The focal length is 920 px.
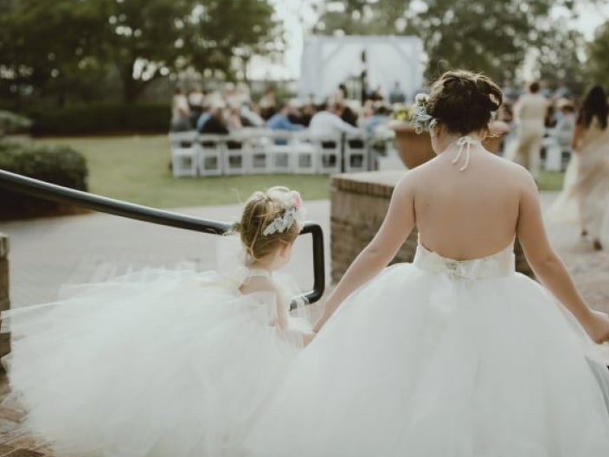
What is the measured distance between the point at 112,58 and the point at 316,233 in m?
32.2

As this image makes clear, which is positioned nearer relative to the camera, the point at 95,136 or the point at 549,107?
the point at 549,107

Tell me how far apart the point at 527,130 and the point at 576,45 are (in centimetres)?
4346

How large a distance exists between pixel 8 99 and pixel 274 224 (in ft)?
134

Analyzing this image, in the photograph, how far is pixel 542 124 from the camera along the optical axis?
48.3 feet

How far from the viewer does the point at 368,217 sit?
6.96 metres

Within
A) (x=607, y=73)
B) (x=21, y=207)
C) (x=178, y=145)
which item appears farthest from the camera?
(x=607, y=73)

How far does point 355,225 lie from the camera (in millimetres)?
7124

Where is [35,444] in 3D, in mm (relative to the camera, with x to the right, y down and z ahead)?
(-1030, 827, 3510)

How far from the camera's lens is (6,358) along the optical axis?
3540 mm

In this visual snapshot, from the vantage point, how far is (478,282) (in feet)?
10.1

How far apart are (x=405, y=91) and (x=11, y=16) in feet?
55.2

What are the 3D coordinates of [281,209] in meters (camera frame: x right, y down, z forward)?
(-0.08, -0.07, 3.35)

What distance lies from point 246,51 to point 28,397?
119ft

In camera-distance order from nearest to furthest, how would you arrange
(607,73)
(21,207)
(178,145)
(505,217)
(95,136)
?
1. (505,217)
2. (21,207)
3. (178,145)
4. (95,136)
5. (607,73)

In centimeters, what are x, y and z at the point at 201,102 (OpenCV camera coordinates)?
(-241, -295, 2155)

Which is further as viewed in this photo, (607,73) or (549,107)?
(607,73)

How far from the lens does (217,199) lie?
45.1ft

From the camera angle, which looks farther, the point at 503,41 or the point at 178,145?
the point at 503,41

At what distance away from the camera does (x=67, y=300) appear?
361 cm

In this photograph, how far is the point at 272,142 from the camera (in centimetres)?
1841

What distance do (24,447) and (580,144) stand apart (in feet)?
26.2

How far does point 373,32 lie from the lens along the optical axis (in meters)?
54.2
